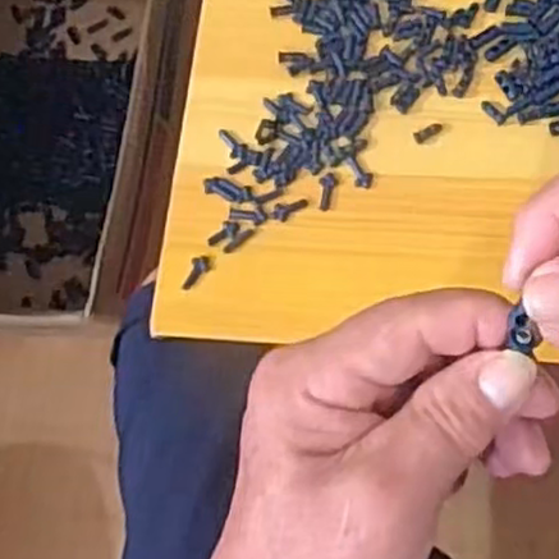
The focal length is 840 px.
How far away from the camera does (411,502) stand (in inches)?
9.50

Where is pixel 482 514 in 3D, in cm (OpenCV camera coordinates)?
(21.5, 24.1, 91.5)

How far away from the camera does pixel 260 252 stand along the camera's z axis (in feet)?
1.568

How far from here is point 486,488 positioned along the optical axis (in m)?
0.924

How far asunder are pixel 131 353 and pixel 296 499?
28.3 centimetres

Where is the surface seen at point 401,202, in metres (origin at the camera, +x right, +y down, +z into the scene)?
(0.067, -0.042, 0.465)

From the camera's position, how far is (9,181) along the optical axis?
1.065 m

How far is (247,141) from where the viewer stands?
483mm

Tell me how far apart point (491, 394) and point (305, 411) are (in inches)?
2.11

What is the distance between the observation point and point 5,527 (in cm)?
103.7

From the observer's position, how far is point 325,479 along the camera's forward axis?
0.246 metres

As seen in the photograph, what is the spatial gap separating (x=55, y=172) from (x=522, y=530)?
66.6 cm

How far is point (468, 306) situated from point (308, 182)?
23.9cm

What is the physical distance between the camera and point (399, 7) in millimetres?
472

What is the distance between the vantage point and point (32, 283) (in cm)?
104.3

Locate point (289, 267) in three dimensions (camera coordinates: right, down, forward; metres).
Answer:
(0.007, -0.008, 0.474)

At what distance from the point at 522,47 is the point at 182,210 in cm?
21.2

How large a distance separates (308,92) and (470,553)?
60.9 cm
